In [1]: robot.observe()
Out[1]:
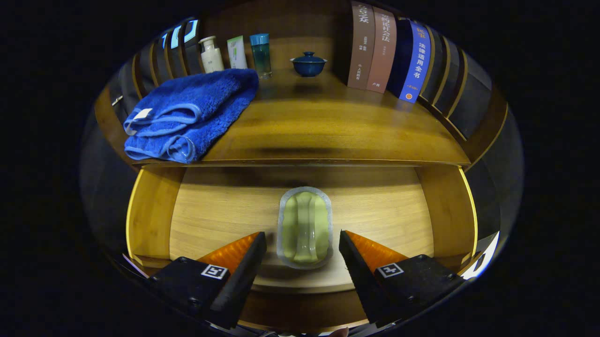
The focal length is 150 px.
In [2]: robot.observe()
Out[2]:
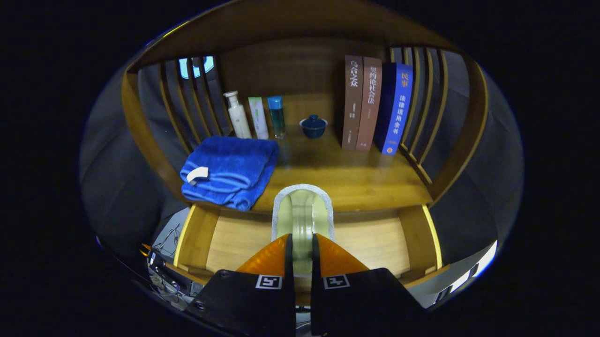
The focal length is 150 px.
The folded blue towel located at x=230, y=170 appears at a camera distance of 0.249 m.
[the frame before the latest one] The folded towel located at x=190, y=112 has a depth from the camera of 0.106 m.
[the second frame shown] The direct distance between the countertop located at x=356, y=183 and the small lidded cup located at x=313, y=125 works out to 0.202 m.
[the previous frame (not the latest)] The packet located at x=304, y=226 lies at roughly 0.187 m from the camera.
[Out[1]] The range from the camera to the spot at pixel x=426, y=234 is 0.188 m.
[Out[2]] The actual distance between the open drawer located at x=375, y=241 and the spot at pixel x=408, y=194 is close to 0.147 m.
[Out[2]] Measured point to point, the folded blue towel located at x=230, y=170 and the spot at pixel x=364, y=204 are 0.245 m apart.
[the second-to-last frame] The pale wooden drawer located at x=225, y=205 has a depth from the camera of 0.228 m.
